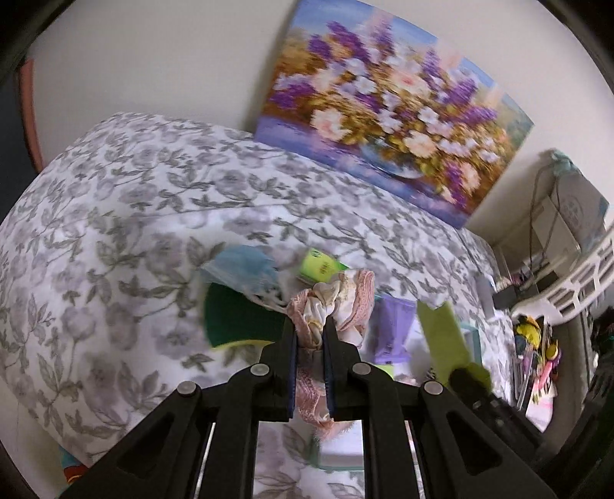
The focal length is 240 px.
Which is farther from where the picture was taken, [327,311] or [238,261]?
[238,261]

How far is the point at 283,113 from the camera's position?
435mm

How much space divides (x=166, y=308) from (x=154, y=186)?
23.2 centimetres

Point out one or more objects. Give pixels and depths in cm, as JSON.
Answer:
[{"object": "floral bedspread", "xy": [134, 215], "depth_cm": 29.5}, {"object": "bunched pink floral cloth", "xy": [347, 301], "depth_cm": 12.9}, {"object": "blue face mask", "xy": [246, 269], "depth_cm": 26.2}]

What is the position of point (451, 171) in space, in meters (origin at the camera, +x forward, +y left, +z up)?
(0.458, -0.350, 0.221)

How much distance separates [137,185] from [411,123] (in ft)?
1.826

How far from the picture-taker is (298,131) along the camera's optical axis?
18.21 inches

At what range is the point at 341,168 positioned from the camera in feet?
1.681

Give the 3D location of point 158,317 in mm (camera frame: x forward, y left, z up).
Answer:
(240, 178, -65)

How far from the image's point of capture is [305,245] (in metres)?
0.364

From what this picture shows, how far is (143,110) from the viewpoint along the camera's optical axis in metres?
0.452

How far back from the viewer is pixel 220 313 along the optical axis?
0.240 m

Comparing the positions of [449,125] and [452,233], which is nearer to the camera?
[449,125]

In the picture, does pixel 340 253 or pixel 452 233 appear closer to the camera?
pixel 340 253

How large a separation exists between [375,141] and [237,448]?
1.777 feet

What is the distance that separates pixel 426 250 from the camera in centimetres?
46.0

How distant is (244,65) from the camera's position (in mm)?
381

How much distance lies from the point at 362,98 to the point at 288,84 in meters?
0.156
